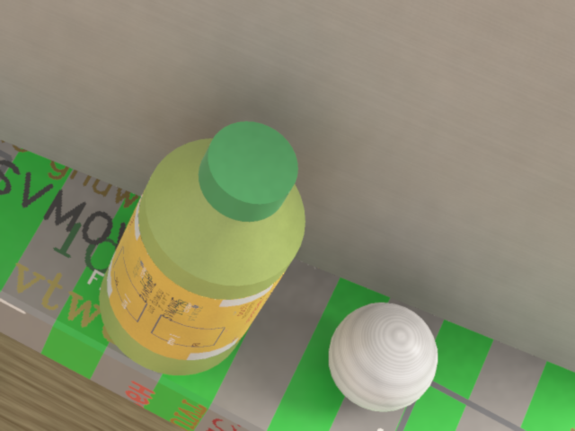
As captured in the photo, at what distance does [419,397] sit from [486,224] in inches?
2.79

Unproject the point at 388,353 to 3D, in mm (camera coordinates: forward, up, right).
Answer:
(710, -49, 36)

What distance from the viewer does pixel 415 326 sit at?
0.719 m

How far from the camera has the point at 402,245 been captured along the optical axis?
28.78 inches

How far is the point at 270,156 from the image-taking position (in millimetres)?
643

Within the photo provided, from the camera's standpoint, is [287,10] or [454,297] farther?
[454,297]

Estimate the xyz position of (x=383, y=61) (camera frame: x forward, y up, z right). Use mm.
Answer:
(640, 49, 31)

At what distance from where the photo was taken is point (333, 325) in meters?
0.753

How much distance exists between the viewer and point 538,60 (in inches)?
24.29

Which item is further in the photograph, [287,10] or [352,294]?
[352,294]

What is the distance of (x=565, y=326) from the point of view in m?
0.746

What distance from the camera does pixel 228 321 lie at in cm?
68.6

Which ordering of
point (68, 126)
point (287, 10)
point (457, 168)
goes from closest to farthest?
point (287, 10) → point (457, 168) → point (68, 126)

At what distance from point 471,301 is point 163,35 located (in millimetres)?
168

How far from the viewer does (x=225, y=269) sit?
2.146 feet

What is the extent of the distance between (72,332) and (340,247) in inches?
4.12

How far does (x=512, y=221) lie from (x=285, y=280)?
0.102 meters
